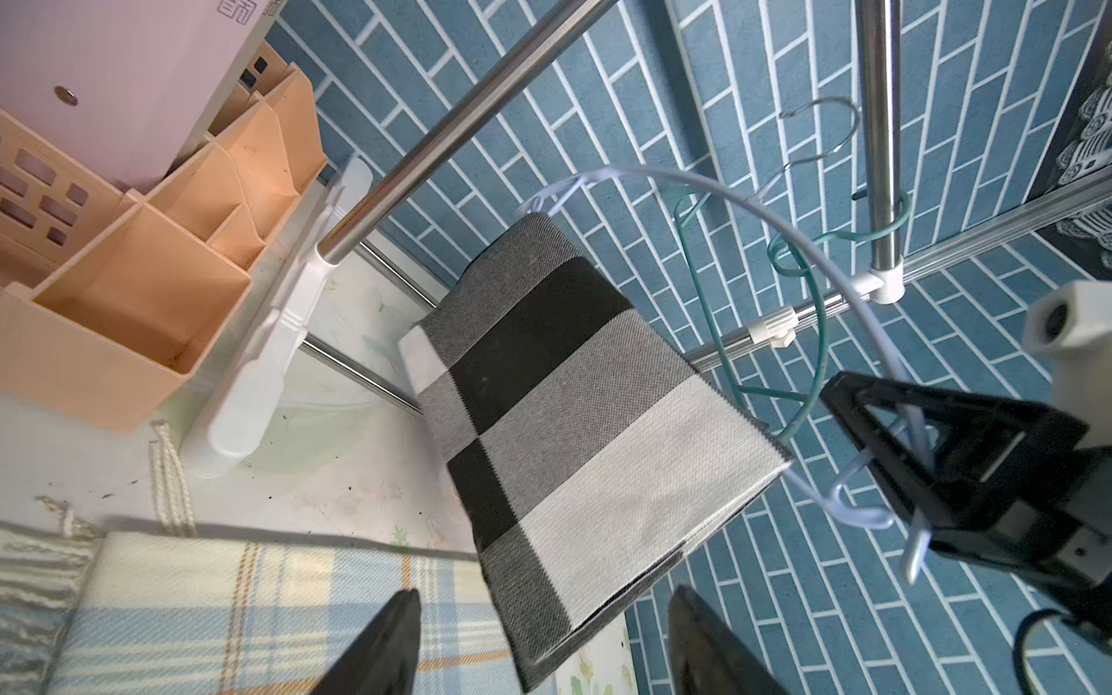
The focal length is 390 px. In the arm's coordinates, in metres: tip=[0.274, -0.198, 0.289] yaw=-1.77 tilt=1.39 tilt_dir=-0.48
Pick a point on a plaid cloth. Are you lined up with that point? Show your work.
Plaid cloth: pixel (604, 459)
Going straight down, the gripper lands at: (105, 690)
Gap right in the image ≈ 0.150 m
Gap up in the image ≈ 0.129 m
Image right, in the arm's axes = (cos(yaw), sin(yaw)) = (cos(-1.77), sin(-1.77)) = (-0.198, -0.980)
Image up, in the arm's axes = (-sin(yaw), cos(yaw)) = (0.980, -0.198)
Move = gap right · image right + gap up · image up = 0.150 · (-0.198, -0.980) + 0.129 · (0.980, -0.198) = (0.097, -0.173) m
Target = tip + move = (0.274, -0.198) + (0.097, -0.173) = (0.371, -0.371) m
Length of the move = √(0.097² + (-0.173)²) = 0.198 m
Lined up (within 0.02 m)? 0.198 ≥ 0.02, so no
